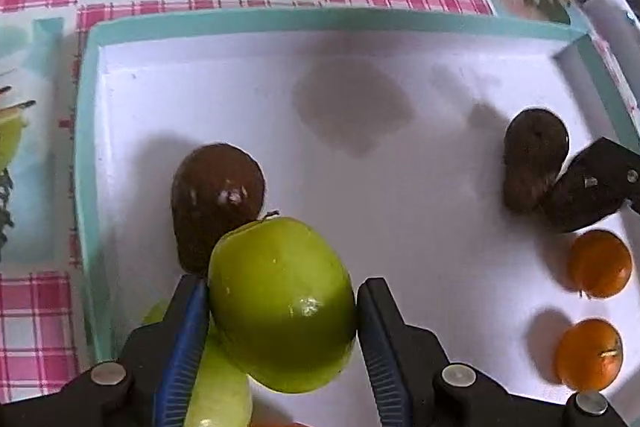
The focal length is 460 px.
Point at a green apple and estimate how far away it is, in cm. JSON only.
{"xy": [279, 289], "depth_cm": 10.3}
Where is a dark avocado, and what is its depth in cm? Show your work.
Position in the image: (217, 192)
Edge pixels: (176, 238), (249, 155)
Size in pixels = √((249 − 176)² + (238 − 155)²) = 111 px
Physical size ≈ 3.7 cm
Depth = focal length × physical size ÷ size in pixels = 460 × 3.7 ÷ 111 = 15.3 cm
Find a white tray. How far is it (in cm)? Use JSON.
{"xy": [371, 118], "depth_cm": 20.8}
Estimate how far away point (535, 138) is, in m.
0.19
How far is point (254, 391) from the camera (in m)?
0.15
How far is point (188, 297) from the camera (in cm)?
10.2
